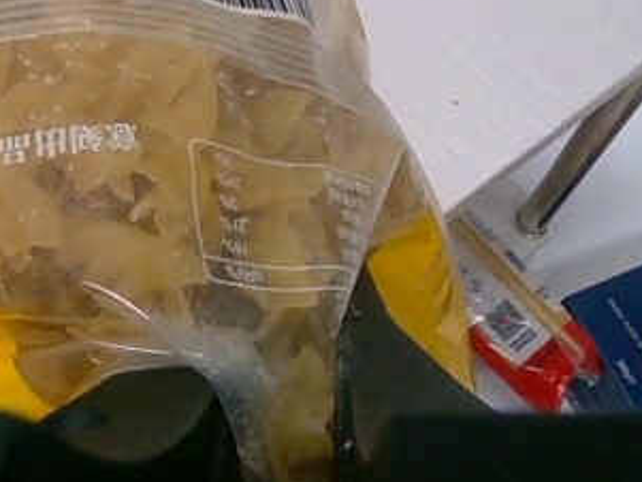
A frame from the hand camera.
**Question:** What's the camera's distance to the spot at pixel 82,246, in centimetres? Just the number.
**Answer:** 9.8

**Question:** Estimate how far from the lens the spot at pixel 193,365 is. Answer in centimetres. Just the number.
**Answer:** 9.2

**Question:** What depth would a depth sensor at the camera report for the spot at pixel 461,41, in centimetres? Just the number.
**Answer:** 37.3

